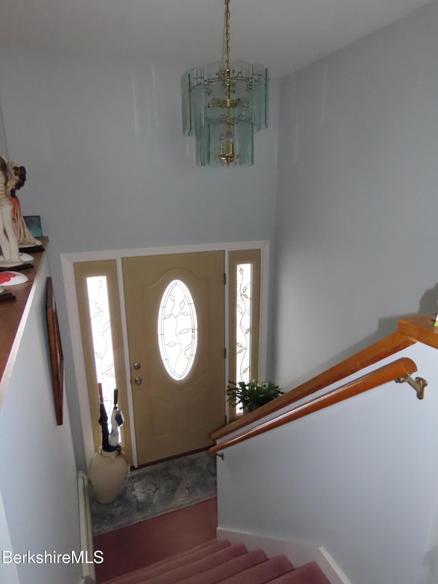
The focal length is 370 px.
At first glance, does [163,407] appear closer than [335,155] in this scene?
No

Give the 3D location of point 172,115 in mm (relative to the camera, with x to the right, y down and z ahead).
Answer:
(-350, -1337, 2811)

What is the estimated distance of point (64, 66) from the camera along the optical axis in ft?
8.16

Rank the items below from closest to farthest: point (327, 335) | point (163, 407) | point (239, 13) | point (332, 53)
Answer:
point (239, 13), point (332, 53), point (327, 335), point (163, 407)

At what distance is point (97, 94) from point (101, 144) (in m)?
0.32

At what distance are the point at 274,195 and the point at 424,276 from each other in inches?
64.7

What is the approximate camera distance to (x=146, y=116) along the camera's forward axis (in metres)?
2.75

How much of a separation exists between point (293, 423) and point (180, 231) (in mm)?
1910

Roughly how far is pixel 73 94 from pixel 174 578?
3057 mm

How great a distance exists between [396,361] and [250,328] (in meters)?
2.67

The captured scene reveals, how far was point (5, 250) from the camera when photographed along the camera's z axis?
4.88ft

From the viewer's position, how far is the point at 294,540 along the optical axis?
1708 millimetres

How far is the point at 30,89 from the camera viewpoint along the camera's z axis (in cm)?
245

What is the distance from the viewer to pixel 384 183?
2131 mm

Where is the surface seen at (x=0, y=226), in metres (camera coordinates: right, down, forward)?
(-0.83, -0.25, 1.42)

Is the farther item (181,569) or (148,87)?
(148,87)

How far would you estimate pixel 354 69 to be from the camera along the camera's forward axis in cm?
224

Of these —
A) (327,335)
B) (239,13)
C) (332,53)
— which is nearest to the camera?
(239,13)

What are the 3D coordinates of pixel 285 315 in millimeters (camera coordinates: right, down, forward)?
(610, 213, 3391)

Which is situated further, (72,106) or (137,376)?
(137,376)

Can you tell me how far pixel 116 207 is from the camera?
285 centimetres

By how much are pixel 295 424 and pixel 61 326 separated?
207 centimetres

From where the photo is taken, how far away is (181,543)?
9.51 feet
